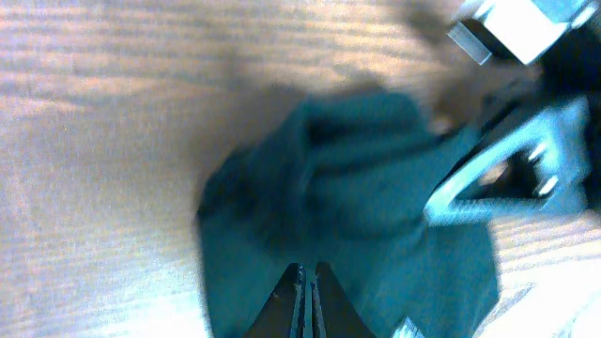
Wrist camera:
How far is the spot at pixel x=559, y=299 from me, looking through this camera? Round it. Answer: 9 in
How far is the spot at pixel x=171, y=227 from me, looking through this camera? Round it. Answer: 7 in
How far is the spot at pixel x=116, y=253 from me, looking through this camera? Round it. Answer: 7 in
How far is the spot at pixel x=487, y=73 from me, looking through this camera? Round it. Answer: 10 in
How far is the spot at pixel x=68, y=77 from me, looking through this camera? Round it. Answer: 7 in
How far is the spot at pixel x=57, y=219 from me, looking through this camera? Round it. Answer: 7 in
